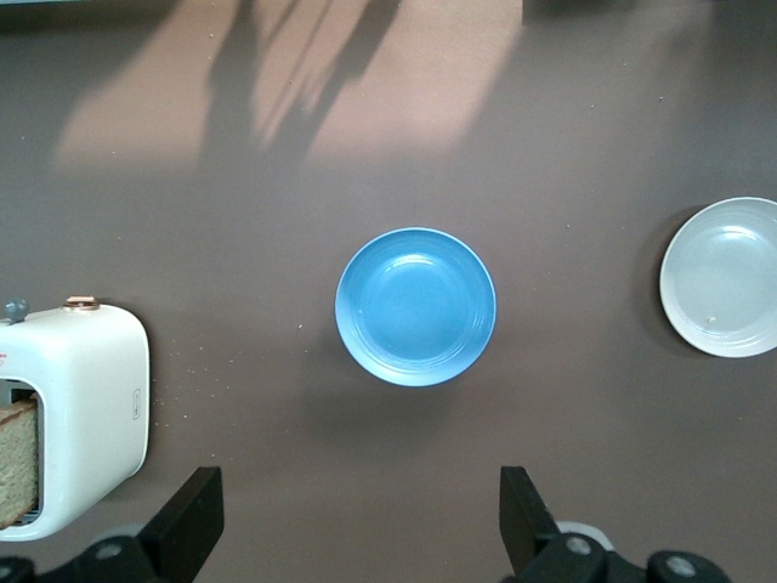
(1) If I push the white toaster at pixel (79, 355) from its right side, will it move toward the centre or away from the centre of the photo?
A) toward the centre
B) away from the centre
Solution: B) away from the centre
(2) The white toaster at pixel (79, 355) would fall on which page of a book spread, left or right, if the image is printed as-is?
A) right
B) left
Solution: B) left
